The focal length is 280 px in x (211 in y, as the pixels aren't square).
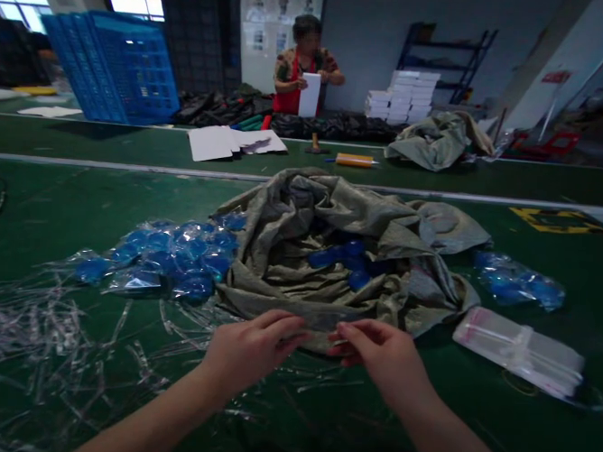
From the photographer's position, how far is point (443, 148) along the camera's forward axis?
133.4 centimetres

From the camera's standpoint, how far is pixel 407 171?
1.350 m

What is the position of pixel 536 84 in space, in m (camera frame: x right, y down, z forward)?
(2.947, -2.339, 3.861)

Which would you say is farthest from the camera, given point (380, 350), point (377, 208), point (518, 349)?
point (377, 208)

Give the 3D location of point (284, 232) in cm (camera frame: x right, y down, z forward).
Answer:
(-4.1, 2.2, 66.6)

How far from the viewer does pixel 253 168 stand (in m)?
1.137

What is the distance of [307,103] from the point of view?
6.747ft

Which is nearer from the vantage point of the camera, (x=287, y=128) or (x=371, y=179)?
(x=371, y=179)

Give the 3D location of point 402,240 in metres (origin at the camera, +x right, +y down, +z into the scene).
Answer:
(0.194, 0.039, 0.548)

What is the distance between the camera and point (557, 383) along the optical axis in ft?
1.336

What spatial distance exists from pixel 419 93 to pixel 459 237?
1763 mm

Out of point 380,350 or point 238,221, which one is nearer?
point 380,350

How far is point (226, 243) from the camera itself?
59.2 cm

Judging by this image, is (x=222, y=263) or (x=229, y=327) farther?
(x=222, y=263)

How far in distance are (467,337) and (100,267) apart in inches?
27.96

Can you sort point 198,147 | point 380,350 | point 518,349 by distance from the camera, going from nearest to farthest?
point 380,350 → point 518,349 → point 198,147

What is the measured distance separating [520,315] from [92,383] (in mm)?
763

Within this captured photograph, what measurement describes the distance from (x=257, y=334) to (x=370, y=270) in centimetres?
39.4

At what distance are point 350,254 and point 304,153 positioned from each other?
97.1 cm

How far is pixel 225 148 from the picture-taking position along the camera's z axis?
1250mm

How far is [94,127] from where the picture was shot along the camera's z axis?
146.0 cm

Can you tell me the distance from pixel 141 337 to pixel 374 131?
5.720 feet

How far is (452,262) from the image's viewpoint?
0.708 meters
